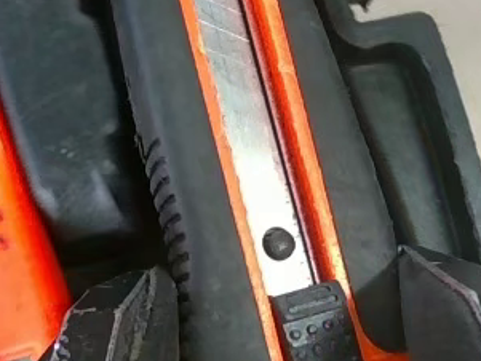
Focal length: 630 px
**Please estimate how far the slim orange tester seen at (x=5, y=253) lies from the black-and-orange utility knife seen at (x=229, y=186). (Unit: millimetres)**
36 mm or so.

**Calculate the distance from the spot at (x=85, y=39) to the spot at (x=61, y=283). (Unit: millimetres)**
roughly 40 mm

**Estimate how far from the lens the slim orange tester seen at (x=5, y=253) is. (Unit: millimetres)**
Depth: 95 mm.

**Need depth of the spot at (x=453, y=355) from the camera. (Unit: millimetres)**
Maybe 83 mm.

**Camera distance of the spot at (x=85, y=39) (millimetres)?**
It's about 104 mm away.

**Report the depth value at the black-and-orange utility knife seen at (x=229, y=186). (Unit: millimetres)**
The camera is 98 mm from the black-and-orange utility knife seen at (x=229, y=186).

